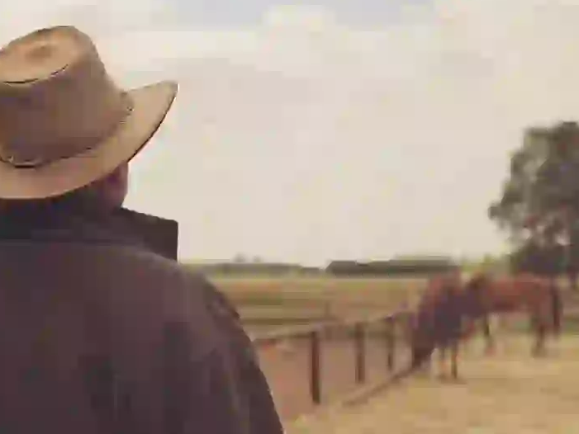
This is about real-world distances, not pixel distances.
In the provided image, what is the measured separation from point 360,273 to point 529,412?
122 ft

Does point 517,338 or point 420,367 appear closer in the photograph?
point 420,367

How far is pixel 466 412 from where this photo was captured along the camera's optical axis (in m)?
8.47

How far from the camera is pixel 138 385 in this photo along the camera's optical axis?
4.14 ft

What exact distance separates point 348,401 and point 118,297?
26.3 feet

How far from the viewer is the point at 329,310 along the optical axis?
26938 mm

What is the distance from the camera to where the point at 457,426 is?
7.70 metres

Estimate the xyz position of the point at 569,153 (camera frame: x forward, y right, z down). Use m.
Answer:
(43.83, 10.32, -2.36)

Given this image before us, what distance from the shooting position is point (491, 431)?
737 centimetres

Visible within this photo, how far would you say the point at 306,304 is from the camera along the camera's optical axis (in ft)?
106

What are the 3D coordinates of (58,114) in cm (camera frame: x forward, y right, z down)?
(141, -27, -12)

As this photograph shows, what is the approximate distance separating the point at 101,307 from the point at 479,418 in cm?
710

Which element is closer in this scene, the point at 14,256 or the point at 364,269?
the point at 14,256

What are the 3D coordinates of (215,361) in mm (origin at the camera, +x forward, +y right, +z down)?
(1278, -78, 154)

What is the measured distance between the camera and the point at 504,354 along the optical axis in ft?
50.1

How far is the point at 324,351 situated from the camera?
13.3m

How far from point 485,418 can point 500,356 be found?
702 cm

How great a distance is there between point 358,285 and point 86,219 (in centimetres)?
3999

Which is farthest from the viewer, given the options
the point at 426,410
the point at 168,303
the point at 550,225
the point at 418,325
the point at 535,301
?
the point at 550,225

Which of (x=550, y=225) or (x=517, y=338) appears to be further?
(x=550, y=225)

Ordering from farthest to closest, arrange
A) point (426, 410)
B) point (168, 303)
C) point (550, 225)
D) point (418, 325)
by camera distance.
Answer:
1. point (550, 225)
2. point (418, 325)
3. point (426, 410)
4. point (168, 303)

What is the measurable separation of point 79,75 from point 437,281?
12.1 metres

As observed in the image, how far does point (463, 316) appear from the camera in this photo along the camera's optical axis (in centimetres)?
1374
